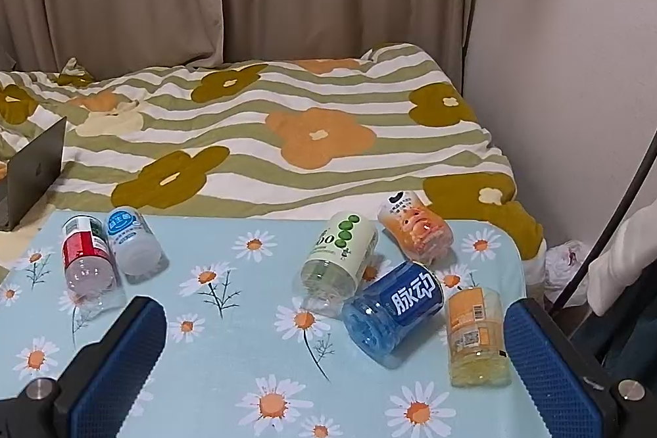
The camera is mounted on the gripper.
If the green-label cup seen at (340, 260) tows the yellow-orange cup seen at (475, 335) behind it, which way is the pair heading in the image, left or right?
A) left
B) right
A

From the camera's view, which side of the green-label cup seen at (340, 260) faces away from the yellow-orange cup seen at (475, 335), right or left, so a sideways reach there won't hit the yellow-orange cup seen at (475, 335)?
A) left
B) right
A

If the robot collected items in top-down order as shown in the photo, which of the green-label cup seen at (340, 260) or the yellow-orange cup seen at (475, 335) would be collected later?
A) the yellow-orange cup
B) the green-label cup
A

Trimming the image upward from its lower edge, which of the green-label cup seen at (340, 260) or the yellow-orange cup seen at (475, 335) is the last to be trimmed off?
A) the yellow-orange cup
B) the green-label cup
B

